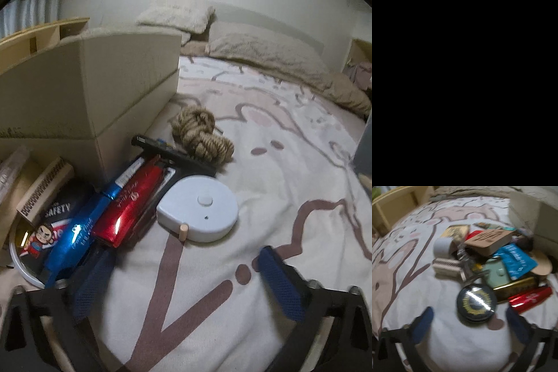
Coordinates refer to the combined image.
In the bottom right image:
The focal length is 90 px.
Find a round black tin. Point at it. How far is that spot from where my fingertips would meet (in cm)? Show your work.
Where the fingertips would meet: pixel (468, 305), depth ~ 13.1 cm
Round black tin: pixel (477, 302), depth ~ 9.7 cm
Forward = object depth - fingertip depth = 9.7 - 13.1 = -3.4 cm
Right of the fingertips ~ 0.9 cm
Down from the fingertips ~ -1.2 cm
Straight-line distance = sqrt(forward**2 + right**2 + down**2) = sqrt((-3.4)**2 + 0.9**2 + (-1.2)**2) = 3.7 cm
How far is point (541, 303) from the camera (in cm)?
10.0
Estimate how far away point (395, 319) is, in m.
0.104
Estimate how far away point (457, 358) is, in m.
0.079
